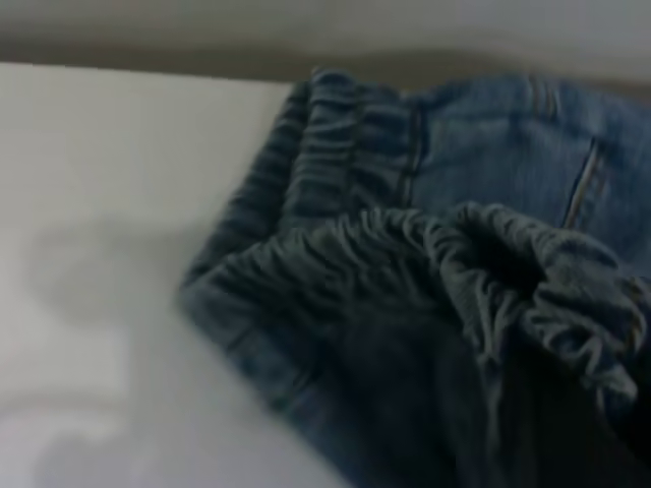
Question: Quick one: depth of the spot at column 525, row 383?
Answer: Looks like 10.9 centimeters.

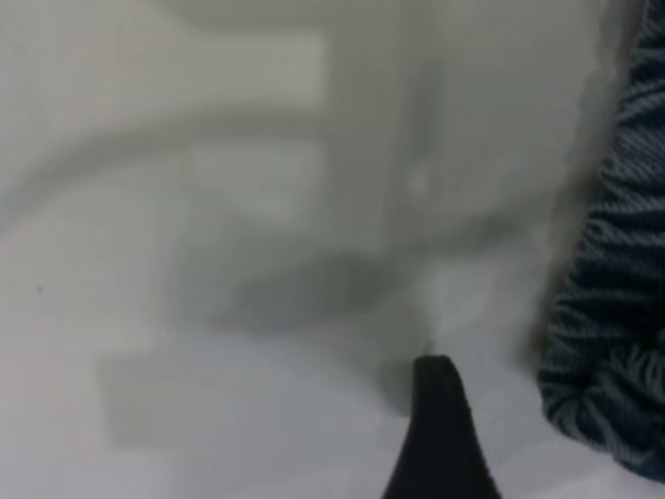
Question: Quick one: depth of the spot at column 437, row 421?
Answer: Looks like 10.0 centimeters.

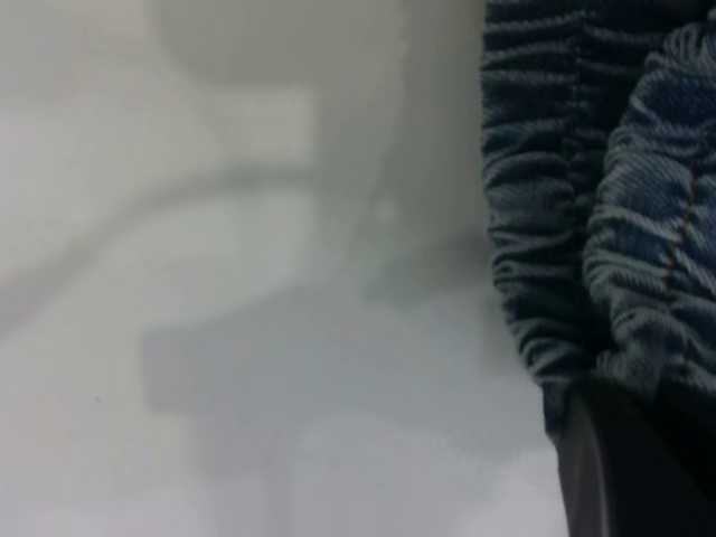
Question: Quick one: depth of the spot at column 424, row 18?
Answer: Looks like 23.8 centimeters.

